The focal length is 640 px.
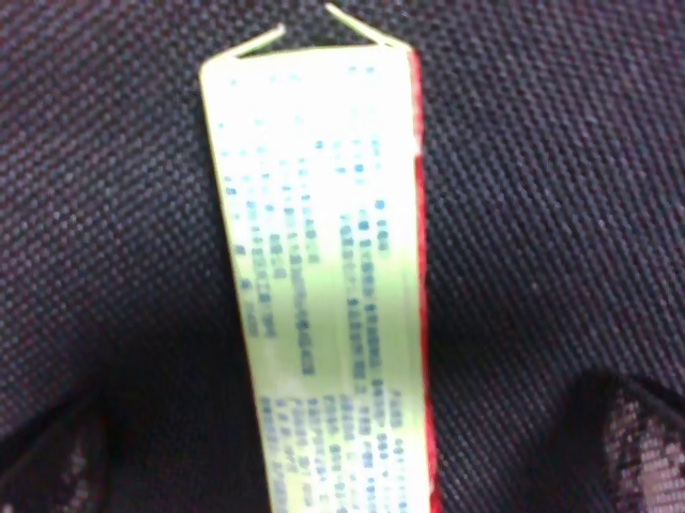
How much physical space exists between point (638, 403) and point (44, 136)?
10.9cm

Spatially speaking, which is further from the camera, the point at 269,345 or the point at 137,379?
the point at 137,379

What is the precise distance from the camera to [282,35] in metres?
0.099

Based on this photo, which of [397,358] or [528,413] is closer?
[397,358]

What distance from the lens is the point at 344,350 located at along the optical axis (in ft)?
0.329

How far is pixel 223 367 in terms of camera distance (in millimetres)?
121

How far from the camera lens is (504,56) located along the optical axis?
103mm

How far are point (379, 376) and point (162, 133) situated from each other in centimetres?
5.2

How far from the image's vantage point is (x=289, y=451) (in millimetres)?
108

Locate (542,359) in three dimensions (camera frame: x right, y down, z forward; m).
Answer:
(0.039, 0.019, 0.124)

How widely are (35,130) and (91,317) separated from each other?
3.3 centimetres

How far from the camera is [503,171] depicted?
11.0cm

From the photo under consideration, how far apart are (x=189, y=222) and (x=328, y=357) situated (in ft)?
0.110

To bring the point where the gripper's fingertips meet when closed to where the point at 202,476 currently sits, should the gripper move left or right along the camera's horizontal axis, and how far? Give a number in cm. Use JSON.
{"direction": "left", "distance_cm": 3.2}

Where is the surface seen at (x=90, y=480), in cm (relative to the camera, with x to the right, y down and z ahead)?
(-4.1, 3.6, 10.6)

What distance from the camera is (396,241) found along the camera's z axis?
0.094 m

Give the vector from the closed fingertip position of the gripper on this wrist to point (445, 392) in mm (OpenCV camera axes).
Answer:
(16, -5, 6)

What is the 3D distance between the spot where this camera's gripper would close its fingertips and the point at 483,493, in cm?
3.4

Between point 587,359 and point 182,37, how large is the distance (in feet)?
0.304

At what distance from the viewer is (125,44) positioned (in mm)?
99

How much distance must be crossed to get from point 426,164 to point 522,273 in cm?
2.8

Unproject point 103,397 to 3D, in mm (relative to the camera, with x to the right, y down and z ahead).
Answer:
(-42, 24, 115)

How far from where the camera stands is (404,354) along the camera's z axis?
101 millimetres
